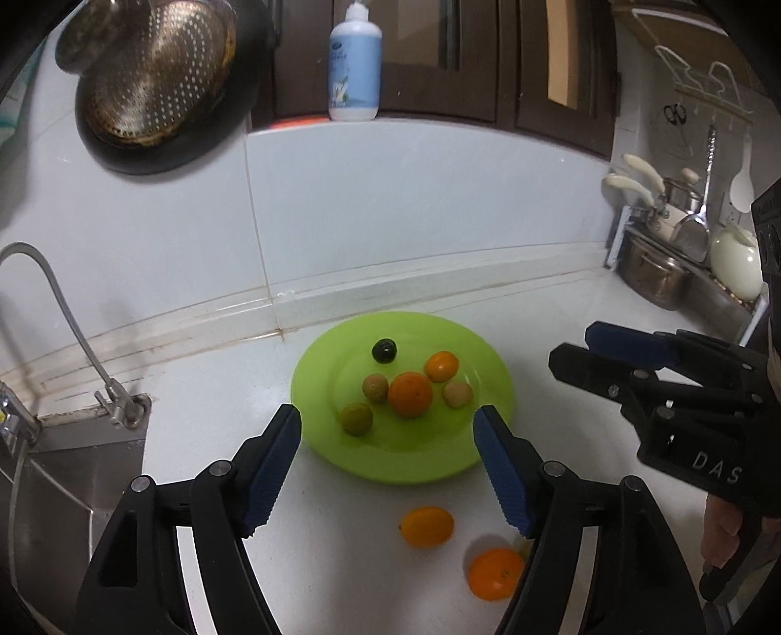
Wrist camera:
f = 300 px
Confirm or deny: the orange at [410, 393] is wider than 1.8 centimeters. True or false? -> True.
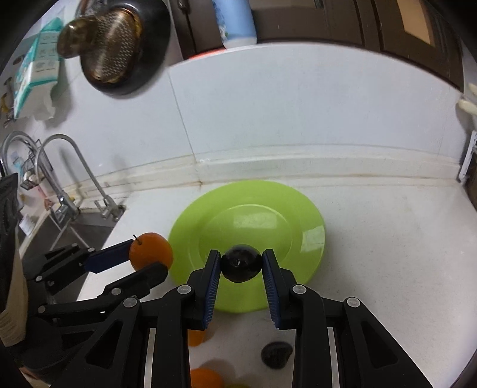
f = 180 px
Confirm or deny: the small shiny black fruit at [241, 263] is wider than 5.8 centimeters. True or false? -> False.
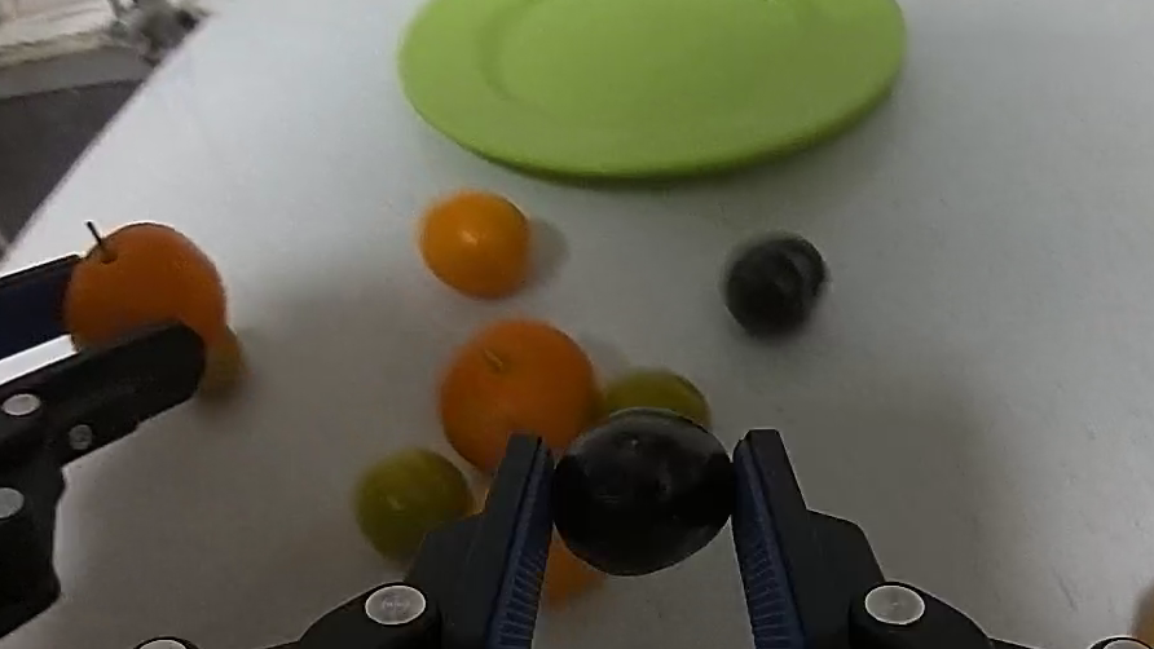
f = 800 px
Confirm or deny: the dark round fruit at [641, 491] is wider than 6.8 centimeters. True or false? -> False.
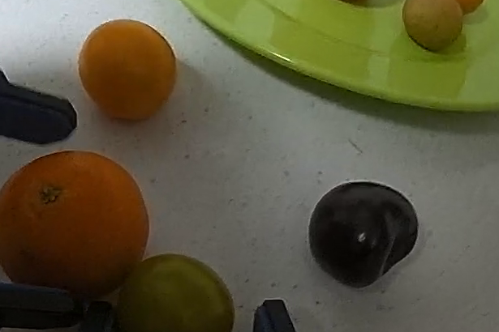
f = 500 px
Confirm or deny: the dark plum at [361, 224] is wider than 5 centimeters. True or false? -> False.
